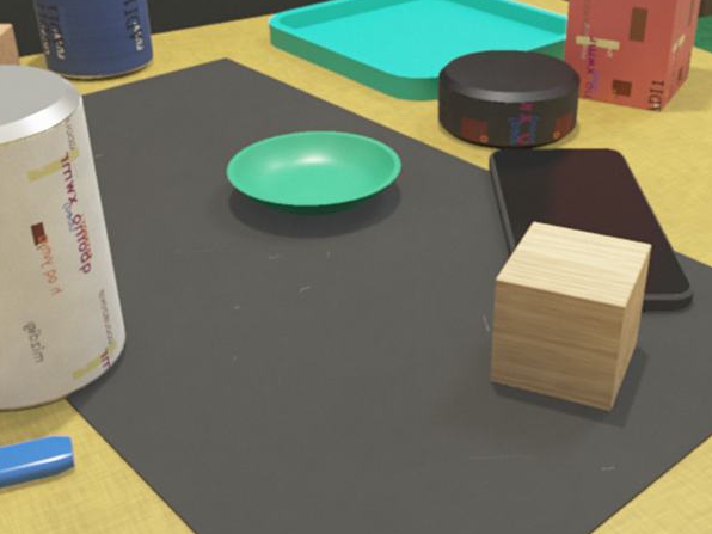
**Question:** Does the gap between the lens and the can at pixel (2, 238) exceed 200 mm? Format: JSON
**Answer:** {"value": true}

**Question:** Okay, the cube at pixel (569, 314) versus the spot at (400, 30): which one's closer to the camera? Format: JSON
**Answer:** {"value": "cube at pixel (569, 314)"}

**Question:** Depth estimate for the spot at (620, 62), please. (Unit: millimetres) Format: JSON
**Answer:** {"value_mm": 597}

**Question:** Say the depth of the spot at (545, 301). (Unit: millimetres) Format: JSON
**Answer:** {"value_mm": 338}

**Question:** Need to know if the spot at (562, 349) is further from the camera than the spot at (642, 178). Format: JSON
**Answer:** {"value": false}

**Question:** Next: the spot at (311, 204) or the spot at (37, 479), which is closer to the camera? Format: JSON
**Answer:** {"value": "spot at (37, 479)"}

